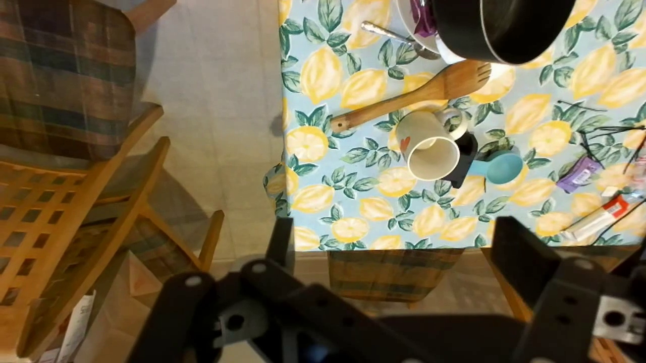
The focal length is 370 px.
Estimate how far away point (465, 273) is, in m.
1.752
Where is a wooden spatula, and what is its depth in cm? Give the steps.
Location: (424, 93)
Edge pixels: (331, 122), (491, 69)
Size in the image = sqrt((491 - 331)^2 + (122 - 69)^2) = 169 px
Real size: about 27.0 cm
Distance from the camera = focal length * real size / size in the image = 370 * 27.0 / 169 = 59.1 cm
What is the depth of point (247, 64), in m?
1.341
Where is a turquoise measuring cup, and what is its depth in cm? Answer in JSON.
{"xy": [504, 168], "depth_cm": 70.3}
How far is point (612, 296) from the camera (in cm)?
11.1
